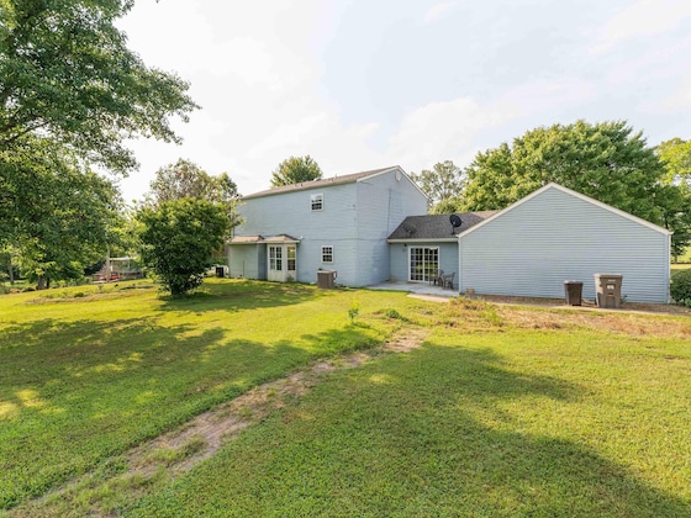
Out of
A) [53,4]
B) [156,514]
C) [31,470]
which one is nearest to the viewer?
[156,514]

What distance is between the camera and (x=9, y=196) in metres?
8.37

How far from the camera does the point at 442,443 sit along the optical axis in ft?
11.1

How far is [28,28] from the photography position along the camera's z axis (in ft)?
24.0

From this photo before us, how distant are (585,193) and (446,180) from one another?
24.6 metres

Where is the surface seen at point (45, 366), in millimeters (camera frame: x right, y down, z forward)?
(-5742, 2057, 5700)

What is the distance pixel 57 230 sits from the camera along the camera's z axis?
7972mm

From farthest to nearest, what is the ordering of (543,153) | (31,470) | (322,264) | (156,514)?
(543,153), (322,264), (31,470), (156,514)

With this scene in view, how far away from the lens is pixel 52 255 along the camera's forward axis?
8.69m

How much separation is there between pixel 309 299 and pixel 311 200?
7623 millimetres

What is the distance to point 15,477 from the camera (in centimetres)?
273

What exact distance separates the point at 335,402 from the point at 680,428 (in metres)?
3.96

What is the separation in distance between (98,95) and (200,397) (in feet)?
28.1

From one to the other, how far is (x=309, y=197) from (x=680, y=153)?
38.4 m

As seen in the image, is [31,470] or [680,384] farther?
[680,384]

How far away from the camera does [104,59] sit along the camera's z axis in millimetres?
8337

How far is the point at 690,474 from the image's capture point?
297 centimetres

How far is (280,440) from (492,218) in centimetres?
1313

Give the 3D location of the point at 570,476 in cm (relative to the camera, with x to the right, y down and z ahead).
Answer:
(200, 195, 290)

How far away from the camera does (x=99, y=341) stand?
293 inches

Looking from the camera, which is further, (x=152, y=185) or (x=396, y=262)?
(x=152, y=185)

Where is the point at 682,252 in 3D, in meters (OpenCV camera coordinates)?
(34.66, -0.71, 33.96)
